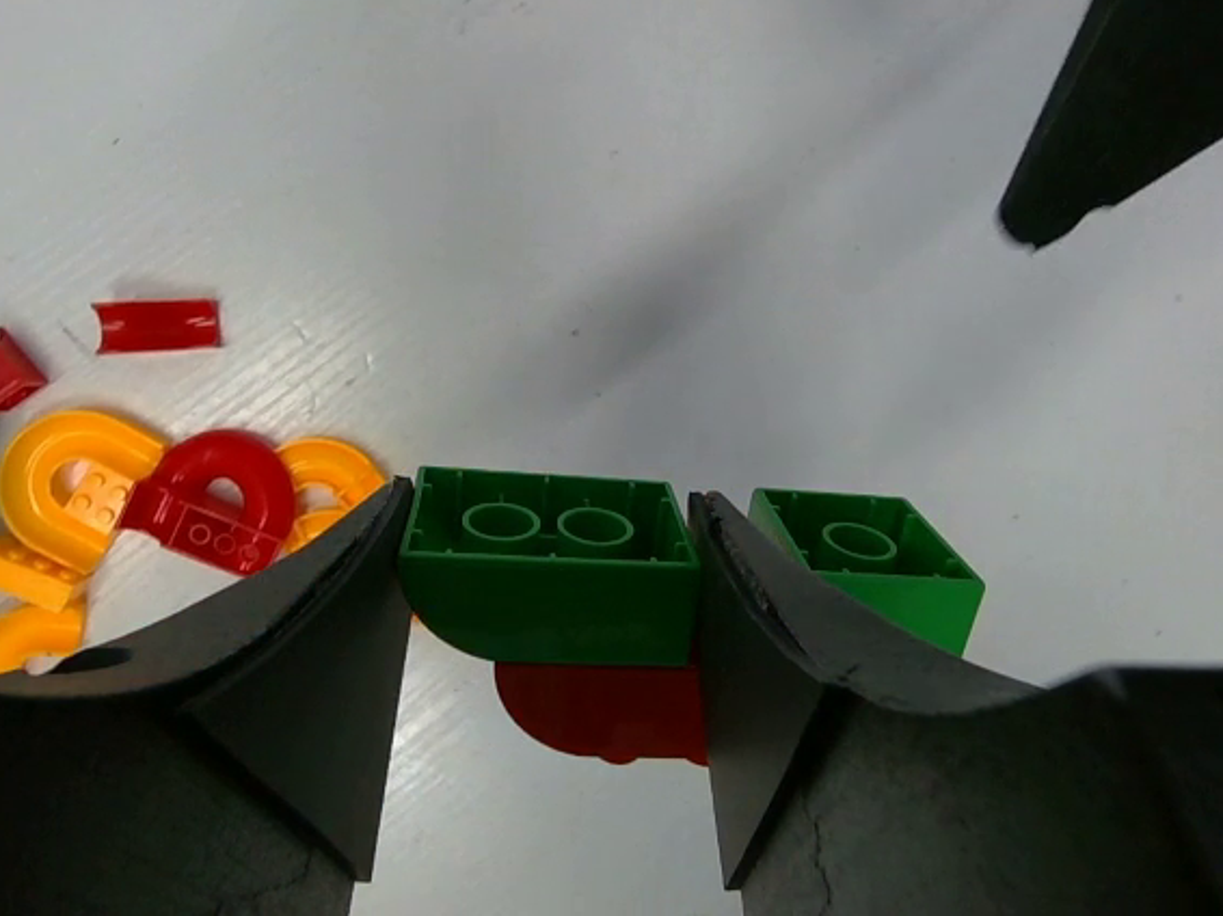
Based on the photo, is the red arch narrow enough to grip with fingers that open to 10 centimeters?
Yes
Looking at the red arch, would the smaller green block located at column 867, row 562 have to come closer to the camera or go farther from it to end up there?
farther
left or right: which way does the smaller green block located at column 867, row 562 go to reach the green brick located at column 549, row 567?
left
